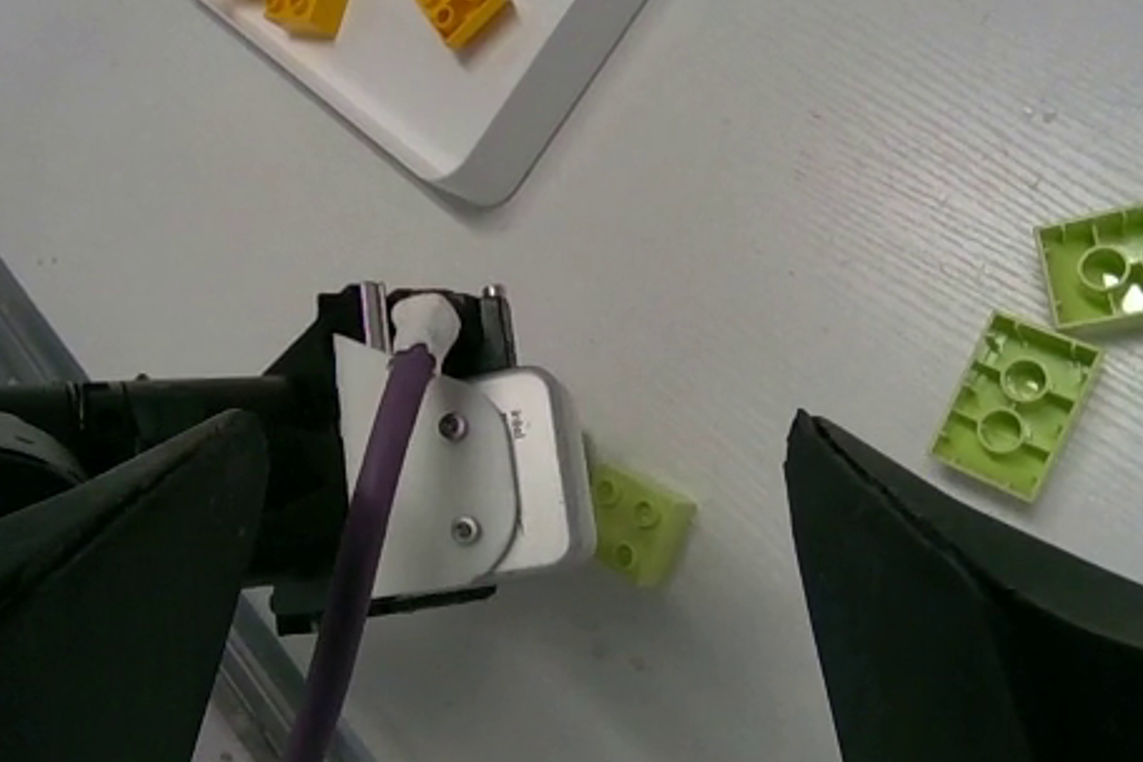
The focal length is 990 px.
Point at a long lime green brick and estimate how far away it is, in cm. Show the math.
Position in the image: (1031, 374)
Edge pixels: (981, 480), (1051, 330)
Span in the image = √((1051 - 981)² + (480 - 330)²) = 166 px
Physical span ≈ 4.8 cm
Distance from the camera = focal length × physical span / span in the image = 990 × 4.8 / 166 = 28.6 cm
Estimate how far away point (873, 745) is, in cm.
11.1
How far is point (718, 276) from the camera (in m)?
0.354
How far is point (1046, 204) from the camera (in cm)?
30.6
